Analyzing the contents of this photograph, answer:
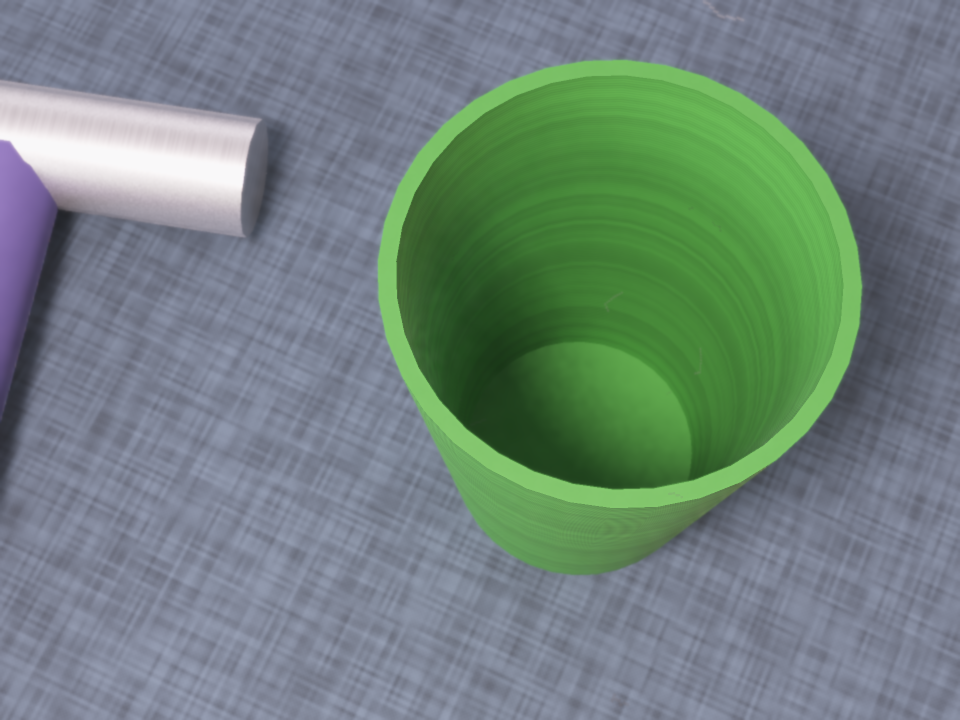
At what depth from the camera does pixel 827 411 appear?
37.4cm

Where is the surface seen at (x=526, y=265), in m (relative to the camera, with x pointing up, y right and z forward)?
(0.019, 0.009, 0.338)

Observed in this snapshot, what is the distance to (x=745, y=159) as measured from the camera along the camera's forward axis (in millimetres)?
292

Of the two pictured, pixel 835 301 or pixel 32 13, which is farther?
pixel 32 13

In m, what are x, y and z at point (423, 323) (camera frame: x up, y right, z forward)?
(0.007, -0.010, 0.302)

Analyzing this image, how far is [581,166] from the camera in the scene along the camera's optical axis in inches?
12.19

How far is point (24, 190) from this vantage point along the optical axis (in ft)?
1.198

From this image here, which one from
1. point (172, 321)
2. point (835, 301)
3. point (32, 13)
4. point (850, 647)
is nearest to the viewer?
point (835, 301)

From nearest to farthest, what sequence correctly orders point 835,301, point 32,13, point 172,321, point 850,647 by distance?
point 835,301
point 850,647
point 172,321
point 32,13

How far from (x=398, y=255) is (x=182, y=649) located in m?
0.123

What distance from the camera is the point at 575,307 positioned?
36.0 cm

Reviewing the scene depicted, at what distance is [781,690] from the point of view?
1.158ft

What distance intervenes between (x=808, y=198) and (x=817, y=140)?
121mm

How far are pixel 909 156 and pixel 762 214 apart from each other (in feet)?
0.369

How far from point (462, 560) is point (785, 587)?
0.070 meters

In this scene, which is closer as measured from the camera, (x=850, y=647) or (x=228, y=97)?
(x=850, y=647)

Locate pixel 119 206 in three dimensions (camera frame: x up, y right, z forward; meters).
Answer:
(0.034, -0.080, 0.371)

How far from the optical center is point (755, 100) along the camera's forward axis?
1.312ft

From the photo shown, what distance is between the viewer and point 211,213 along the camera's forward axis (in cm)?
36.8

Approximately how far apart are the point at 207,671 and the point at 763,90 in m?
0.188

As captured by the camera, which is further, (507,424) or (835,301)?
(507,424)

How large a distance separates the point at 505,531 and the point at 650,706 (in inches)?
2.20

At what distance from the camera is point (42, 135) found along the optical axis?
366 millimetres
